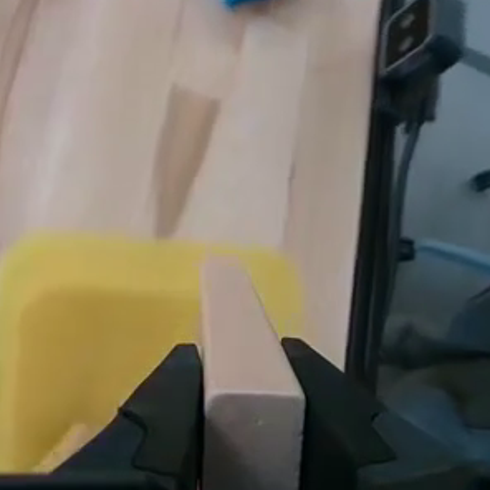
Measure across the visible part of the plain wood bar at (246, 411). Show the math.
Real size: about 1.4 cm
Opposite edges: (204, 411), (303, 411)
Size in pixels = 303 - 204 = 99 px
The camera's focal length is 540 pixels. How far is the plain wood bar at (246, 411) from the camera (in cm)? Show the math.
Depth = focal length * real size / size in pixels = 540 * 1.4 / 99 = 7.6 cm
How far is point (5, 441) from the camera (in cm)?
24.4
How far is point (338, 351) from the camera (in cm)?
30.8
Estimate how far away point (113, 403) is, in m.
0.262
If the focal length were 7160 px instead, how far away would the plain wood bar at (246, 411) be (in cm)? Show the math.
Depth = focal length * real size / size in pixels = 7160 * 1.4 / 99 = 101.3 cm
